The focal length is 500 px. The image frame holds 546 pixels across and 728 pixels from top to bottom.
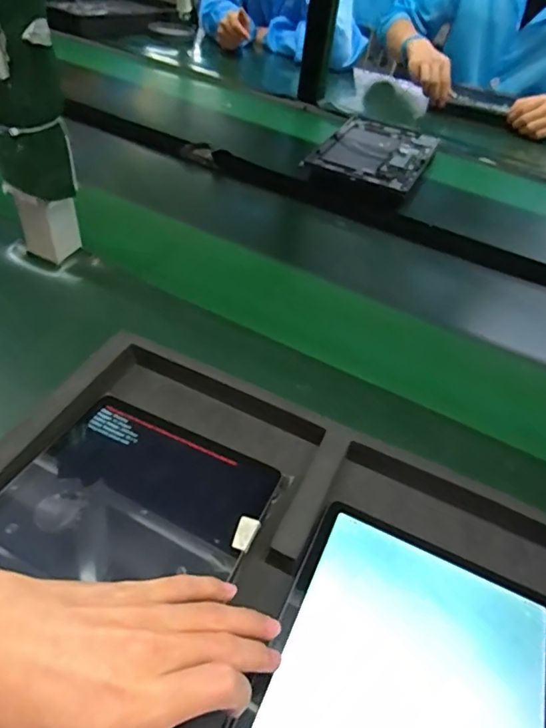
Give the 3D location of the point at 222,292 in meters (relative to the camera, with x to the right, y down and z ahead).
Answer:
(-0.062, -0.088, 0.612)

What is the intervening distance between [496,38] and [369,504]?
4.010 ft

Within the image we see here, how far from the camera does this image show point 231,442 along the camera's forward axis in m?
0.409

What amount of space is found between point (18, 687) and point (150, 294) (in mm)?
374

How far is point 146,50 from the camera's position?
128.8 cm

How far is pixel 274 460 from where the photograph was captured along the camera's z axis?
15.75 inches

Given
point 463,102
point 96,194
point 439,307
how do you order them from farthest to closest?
1. point 463,102
2. point 439,307
3. point 96,194

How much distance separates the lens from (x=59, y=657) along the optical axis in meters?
0.204

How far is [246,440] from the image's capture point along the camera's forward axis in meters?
0.409

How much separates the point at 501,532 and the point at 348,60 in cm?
122.9

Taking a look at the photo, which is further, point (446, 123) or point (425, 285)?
point (446, 123)

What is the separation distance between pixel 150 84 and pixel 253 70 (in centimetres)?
30.7

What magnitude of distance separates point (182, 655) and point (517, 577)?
0.785 feet

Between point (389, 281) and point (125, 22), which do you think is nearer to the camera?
point (389, 281)

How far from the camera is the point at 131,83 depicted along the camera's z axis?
1.207m

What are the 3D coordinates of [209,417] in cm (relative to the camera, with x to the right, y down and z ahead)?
(-5.4, 4.5, 41.9)

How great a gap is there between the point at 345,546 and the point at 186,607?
133 mm

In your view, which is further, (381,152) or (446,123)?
(446,123)

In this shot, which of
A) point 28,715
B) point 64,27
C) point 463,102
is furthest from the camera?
point 64,27

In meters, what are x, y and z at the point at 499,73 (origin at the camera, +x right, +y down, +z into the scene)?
(0.537, -0.690, 1.180)

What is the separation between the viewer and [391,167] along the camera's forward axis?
78.0 centimetres

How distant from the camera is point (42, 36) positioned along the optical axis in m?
0.403

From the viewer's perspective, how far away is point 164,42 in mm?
1294
